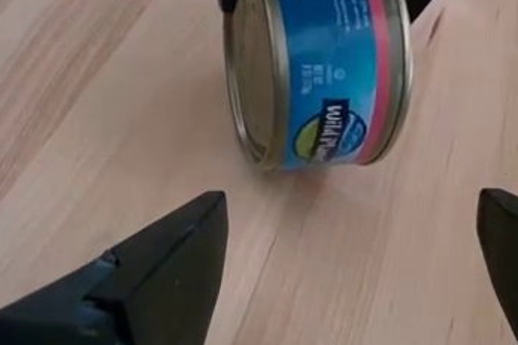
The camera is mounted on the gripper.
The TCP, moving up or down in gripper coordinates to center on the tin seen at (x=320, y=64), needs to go 25mm up.
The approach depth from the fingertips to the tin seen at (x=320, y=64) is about 42mm.
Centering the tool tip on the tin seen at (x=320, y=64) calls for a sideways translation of 5mm to the left.
